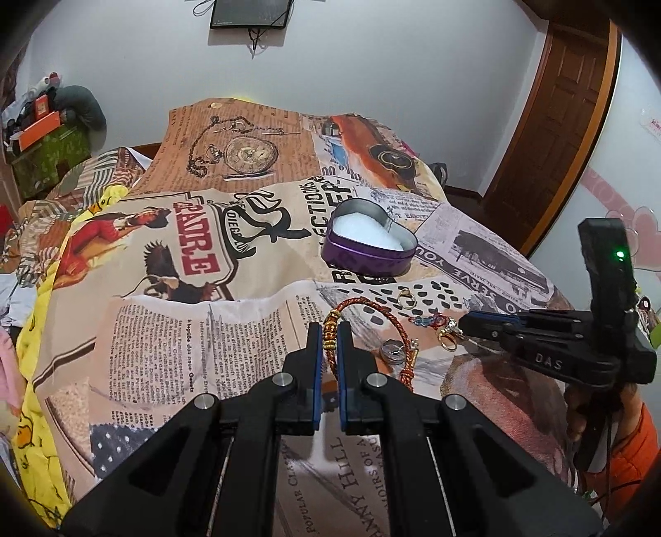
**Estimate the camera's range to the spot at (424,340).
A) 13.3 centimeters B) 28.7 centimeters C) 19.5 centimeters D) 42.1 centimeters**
C)

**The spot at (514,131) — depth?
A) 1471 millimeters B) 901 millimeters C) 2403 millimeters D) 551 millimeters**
A)

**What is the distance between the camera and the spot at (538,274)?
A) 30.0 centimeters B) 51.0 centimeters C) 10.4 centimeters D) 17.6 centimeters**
A)

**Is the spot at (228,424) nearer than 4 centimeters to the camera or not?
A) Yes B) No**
B)

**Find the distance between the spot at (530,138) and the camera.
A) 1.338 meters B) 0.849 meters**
A)

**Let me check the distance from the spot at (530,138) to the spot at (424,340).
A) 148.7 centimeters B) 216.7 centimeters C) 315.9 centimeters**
B)

